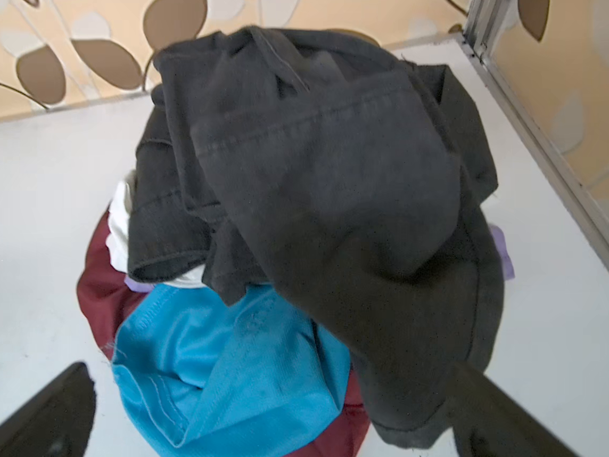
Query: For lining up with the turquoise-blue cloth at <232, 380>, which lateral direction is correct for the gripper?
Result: left
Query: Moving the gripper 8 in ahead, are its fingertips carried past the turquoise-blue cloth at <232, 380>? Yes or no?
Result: yes
